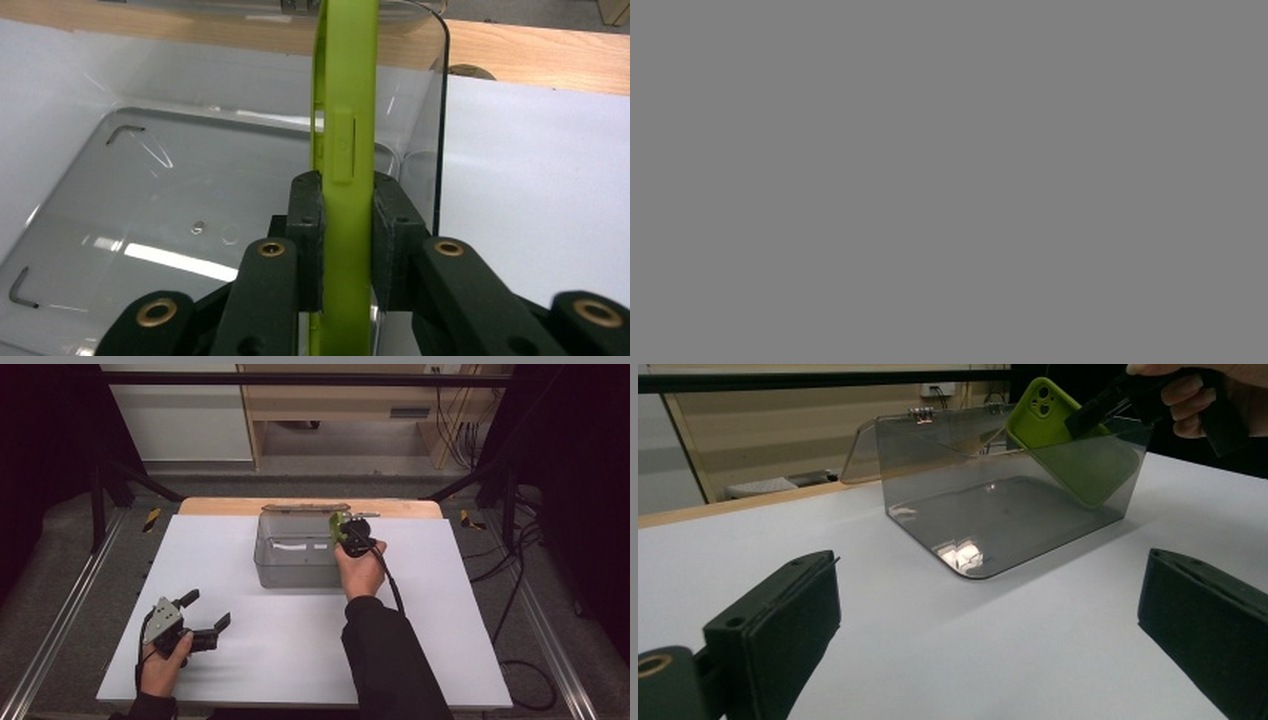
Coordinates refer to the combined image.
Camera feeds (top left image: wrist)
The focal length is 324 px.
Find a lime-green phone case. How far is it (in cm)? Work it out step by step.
Position in the image: (342, 134)
Edges: (322, 177), (374, 178)
Apparent span = sqrt((374 - 322)**2 + (178 - 177)**2) = 52 px
True span ~ 1.2 cm
Depth = focal length * true span / apparent span = 324 * 1.2 / 52 = 7.5 cm
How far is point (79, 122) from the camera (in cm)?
24.7
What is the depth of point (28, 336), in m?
0.17
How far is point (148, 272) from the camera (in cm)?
18.5
